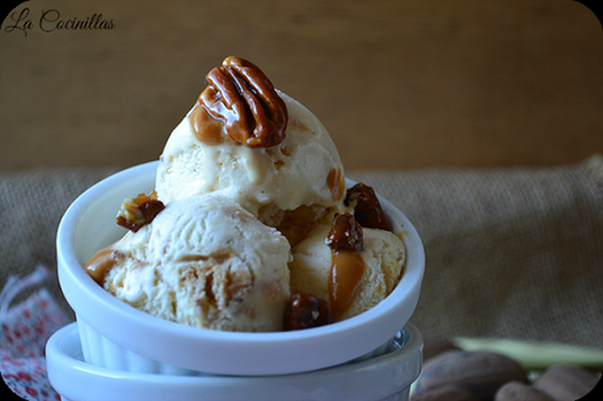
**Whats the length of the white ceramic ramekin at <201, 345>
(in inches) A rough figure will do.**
3

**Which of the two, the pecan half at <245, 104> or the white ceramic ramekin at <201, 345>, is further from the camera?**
pecan half

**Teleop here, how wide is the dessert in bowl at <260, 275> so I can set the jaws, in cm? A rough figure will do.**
10

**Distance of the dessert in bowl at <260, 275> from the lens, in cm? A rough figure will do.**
21

